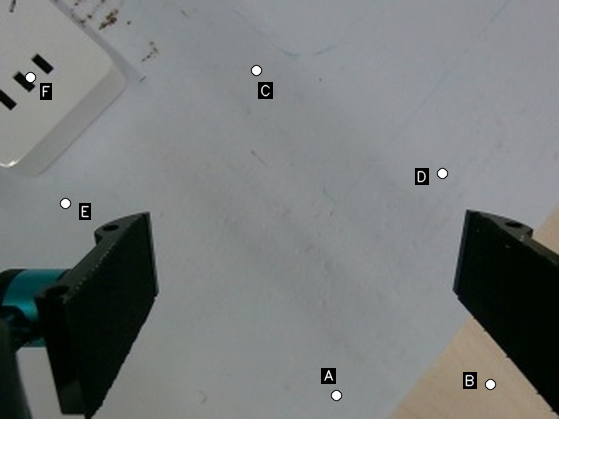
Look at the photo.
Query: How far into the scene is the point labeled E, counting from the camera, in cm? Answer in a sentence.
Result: The point labeled E lies at roughly 22.9 cm from the camera.
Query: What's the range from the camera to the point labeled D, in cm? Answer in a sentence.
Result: Looking through the camera, the point labeled D is about 26.5 cm away.
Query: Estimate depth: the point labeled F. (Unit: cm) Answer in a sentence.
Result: Looking through the camera, the point labeled F is about 20.2 cm away.
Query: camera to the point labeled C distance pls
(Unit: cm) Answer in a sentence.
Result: Looking through the camera, the point labeled C is about 25.1 cm away.
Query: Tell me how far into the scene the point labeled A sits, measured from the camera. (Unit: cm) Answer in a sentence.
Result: The point labeled A lies at roughly 24.7 cm from the camera.
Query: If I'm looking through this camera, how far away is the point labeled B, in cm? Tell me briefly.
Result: The point labeled B sits 26.4 cm from the camera.
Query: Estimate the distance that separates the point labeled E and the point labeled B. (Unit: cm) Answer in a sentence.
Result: As the crow flies, the point labeled E to the point labeled B is 30.5 cm.
